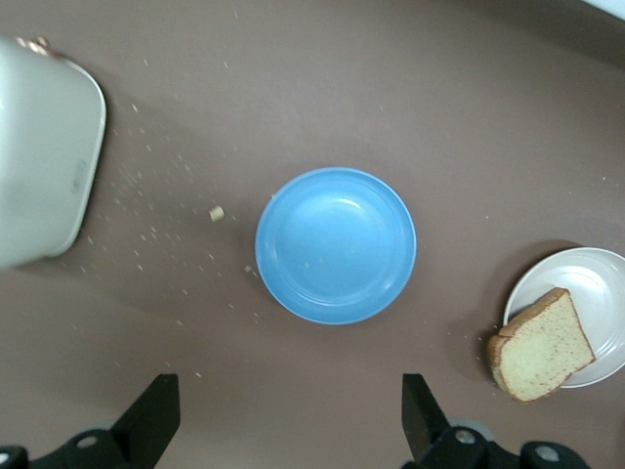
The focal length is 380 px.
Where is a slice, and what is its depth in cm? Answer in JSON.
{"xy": [543, 348], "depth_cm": 48.1}
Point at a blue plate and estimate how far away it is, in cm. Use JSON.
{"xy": [336, 244], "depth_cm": 48.3}
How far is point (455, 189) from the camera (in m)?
0.481
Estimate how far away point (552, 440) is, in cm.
55.8
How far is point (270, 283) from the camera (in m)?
0.478
